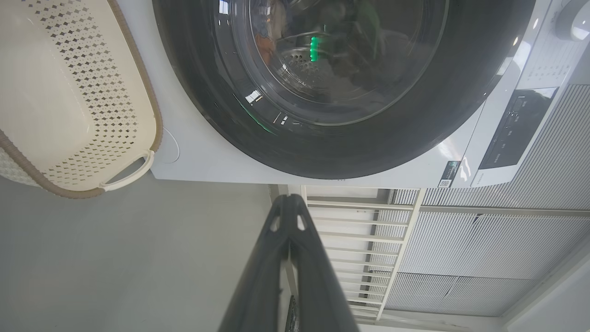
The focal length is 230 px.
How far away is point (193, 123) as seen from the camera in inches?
16.43

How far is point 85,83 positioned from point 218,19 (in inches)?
10.86

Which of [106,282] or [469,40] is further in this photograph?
[106,282]

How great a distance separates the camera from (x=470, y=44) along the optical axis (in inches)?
10.36

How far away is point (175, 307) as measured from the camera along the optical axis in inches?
24.99

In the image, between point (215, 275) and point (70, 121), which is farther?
point (215, 275)

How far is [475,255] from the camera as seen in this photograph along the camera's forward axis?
1.776 meters

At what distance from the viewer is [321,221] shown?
5.754 ft

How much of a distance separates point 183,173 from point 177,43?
293 millimetres

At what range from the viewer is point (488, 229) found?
62.64 inches

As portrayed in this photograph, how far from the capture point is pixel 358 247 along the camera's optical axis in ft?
6.380

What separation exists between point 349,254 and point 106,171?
6.544 ft

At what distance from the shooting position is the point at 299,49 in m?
0.346

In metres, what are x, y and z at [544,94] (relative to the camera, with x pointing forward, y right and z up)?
(0.305, 0.362, 0.101)

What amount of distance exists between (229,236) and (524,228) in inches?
78.62

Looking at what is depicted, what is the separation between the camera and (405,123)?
33.5 centimetres

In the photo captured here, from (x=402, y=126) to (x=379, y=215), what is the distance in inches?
61.73

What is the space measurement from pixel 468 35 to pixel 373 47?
11.4cm

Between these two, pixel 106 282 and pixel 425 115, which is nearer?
pixel 425 115

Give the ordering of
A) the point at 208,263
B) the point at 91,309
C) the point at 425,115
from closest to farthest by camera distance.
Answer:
the point at 425,115 < the point at 91,309 < the point at 208,263

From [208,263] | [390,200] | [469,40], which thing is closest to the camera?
[469,40]

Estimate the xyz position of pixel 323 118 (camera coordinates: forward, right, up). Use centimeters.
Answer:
(37.6, 4.8, 7.5)

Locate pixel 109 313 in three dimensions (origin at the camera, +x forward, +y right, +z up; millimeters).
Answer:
(436, -378, -306)
